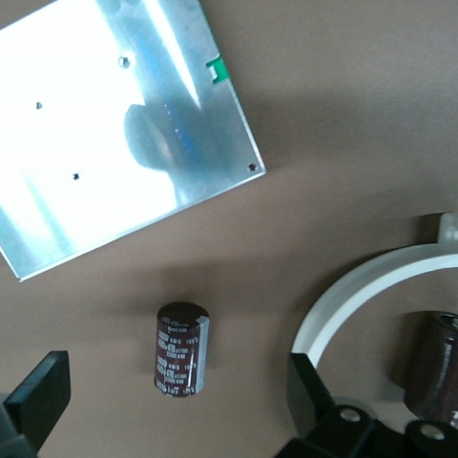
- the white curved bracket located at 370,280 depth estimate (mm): 198
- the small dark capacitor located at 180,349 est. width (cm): 2.8
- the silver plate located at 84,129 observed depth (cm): 16.0
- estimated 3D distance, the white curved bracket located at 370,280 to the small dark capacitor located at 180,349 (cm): 10.9
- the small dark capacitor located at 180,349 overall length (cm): 5.3
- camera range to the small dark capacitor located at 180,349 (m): 0.201
